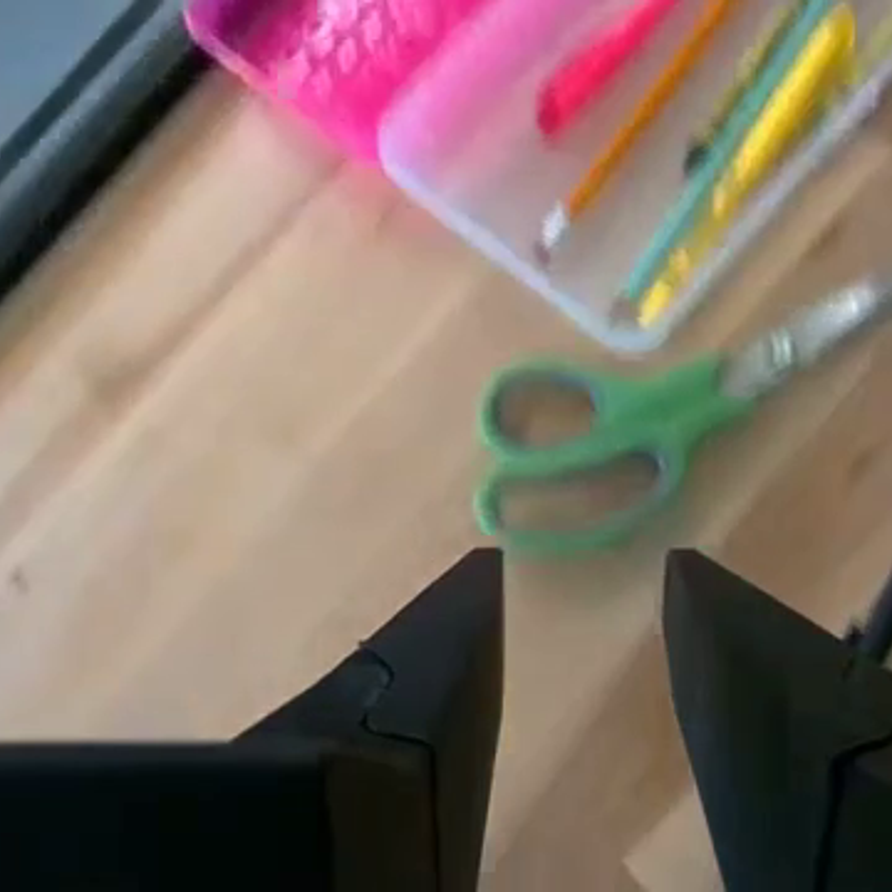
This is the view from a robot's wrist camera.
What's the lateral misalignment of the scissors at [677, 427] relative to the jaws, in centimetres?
Right: 4.2 centimetres.

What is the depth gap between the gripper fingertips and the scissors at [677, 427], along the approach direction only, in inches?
Roughly 6.3 inches.

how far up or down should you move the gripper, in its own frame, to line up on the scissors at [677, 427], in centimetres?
Down: 2.9 centimetres.

